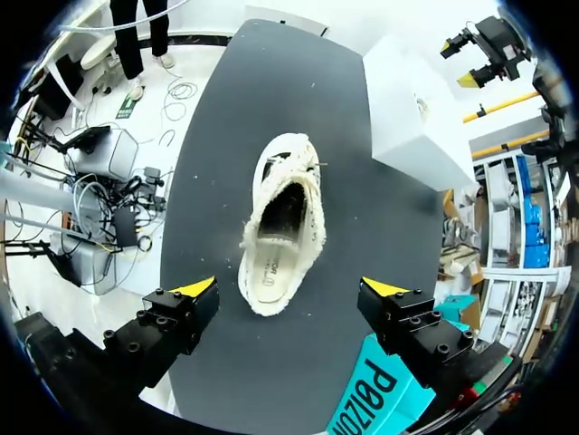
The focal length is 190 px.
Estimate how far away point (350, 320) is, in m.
0.324
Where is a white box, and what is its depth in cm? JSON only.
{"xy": [419, 138], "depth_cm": 25.1}
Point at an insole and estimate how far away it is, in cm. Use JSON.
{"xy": [274, 266], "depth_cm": 26.6}
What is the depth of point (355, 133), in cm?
36.1
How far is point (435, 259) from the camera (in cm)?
42.9
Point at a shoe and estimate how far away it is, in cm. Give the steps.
Location: (284, 233)
Endpoints: (249, 218), (325, 233)
Size in pixels = √((325 − 249)² + (233 − 218)²) = 77 px
Real size ≈ 8.5 cm
Distance from the camera = focal length × real size / size in pixels = 190 × 8.5 / 77 = 21.0 cm
